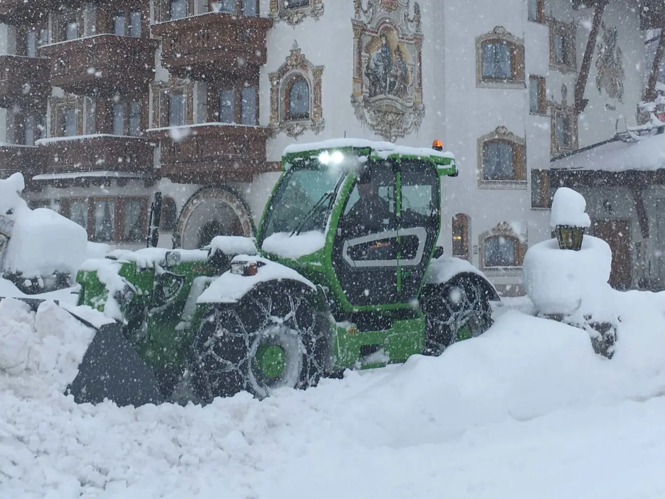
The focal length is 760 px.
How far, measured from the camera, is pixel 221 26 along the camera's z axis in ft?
59.1

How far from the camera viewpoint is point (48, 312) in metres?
5.87

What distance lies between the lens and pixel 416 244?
750cm

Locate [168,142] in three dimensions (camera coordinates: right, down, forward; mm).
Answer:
(-3987, -2599, 18446)

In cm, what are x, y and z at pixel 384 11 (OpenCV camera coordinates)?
(121, -556, 1798)

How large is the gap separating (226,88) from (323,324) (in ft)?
45.6

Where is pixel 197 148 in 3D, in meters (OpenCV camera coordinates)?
(-3.21, -2.39, 18.00)

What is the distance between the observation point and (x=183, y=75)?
773 inches

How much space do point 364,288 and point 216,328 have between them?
5.30 feet

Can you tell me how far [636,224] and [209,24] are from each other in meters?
13.3

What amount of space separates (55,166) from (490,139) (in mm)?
11655

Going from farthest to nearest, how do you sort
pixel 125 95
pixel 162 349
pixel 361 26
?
pixel 125 95 > pixel 361 26 > pixel 162 349

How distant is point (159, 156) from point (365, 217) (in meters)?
13.9

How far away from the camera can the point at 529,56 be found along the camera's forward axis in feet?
67.5

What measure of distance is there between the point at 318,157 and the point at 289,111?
11515mm

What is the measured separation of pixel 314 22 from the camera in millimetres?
18046

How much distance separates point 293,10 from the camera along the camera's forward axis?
18.4m

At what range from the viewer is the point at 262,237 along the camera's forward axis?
7.72 metres

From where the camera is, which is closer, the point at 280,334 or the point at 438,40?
the point at 280,334

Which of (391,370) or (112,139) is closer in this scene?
(391,370)

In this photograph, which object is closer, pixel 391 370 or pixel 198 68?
pixel 391 370

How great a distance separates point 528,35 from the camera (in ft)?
67.4

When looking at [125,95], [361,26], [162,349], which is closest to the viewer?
[162,349]
